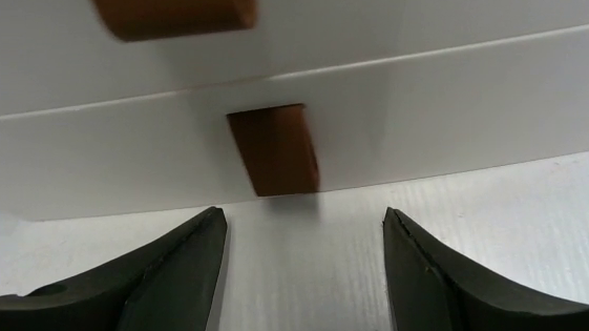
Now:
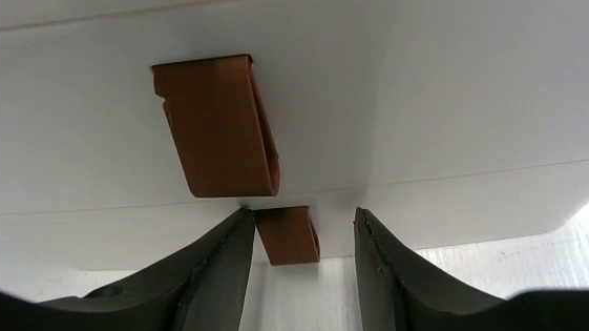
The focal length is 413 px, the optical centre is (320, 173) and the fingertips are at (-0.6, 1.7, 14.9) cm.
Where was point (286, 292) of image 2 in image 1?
[282, 227]
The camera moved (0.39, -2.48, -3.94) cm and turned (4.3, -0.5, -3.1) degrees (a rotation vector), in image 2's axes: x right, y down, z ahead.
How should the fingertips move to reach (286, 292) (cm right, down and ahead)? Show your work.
Match in image 1: (282, 227)
Lens distortion: small
With the camera's turn undone = (282, 227) rotated by (-4.3, 0.5, 3.1) degrees = (281, 257)
Disparity in y = 257 - 292 = -35 px
Pixels from centre = 257 - 173 = 84 px
Depth = (focal length * move down - pixels from centre * move ahead) / disparity = (413 * (-2.48) - 84 * (-3.94)) / (-35) = (-1024.24 - (-330.96)) / (-35) = -693.28 / (-35) = 19.8 cm
Right of the camera = (x - centre x) * depth / focal length = (286 - 320) * 19.8 / 413 = -1.6 cm
Down from the camera = (y - centre y) * depth / focal length = (292 - 173) * 19.8 / 413 = 5.7 cm
From the fingertips = (right, down, depth) - fingertips = (-1.6, 5.7, 19.8) - (-0.6, 1.7, 14.9) = (-1.0, 4.0, 4.9) cm
If I closed now, would that point be between the fingertips? no
